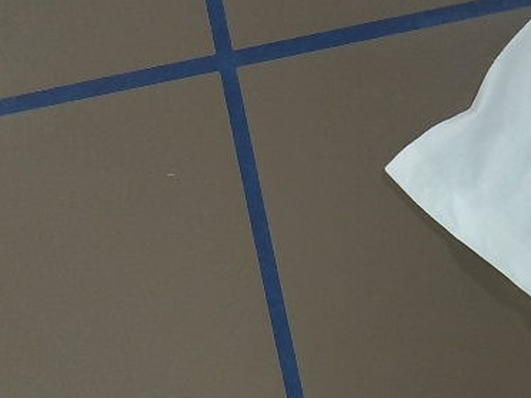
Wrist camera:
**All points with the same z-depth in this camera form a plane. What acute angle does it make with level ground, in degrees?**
6 deg

